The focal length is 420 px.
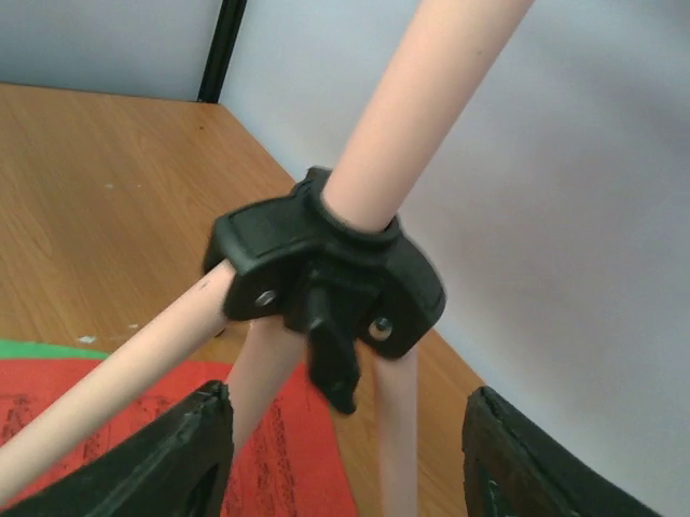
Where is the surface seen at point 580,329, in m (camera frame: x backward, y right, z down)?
(-0.456, 0.257, 0.079)

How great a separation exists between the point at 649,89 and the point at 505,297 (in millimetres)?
252

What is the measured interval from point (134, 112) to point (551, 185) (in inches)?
23.14

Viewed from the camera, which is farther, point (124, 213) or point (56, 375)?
point (124, 213)

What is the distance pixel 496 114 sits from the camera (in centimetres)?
47.5

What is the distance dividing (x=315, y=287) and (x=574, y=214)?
41.4cm

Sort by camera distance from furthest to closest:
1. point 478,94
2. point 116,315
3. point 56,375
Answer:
point 478,94 → point 116,315 → point 56,375

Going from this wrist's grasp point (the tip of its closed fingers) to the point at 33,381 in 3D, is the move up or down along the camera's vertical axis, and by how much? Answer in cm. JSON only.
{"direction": "down", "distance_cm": 5.8}

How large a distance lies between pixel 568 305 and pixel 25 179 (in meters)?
0.60

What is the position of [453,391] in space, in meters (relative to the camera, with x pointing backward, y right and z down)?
(-0.496, 0.128, 0.159)

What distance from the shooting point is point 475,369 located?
54.8cm

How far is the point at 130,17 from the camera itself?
0.66 meters

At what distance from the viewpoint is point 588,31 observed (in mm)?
403

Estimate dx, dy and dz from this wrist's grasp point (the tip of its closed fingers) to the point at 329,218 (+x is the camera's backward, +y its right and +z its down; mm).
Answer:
(-18, -6, -43)

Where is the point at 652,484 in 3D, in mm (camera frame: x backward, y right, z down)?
(-436, 322, 238)

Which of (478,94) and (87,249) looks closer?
(87,249)

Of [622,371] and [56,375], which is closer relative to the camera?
[56,375]

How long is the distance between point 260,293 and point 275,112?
0.67m

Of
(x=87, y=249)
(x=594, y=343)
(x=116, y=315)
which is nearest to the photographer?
(x=116, y=315)

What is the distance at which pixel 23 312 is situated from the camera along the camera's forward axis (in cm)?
33.9

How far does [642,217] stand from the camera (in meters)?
0.40

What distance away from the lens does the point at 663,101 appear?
0.38m

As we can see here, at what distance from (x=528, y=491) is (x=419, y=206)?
1.670ft

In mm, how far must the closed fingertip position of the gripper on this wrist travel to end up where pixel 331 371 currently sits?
16

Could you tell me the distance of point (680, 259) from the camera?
15.23 inches

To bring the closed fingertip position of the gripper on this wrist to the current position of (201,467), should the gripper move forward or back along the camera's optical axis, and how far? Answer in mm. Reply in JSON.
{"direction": "back", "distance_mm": 28}

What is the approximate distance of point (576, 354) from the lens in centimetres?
46.3
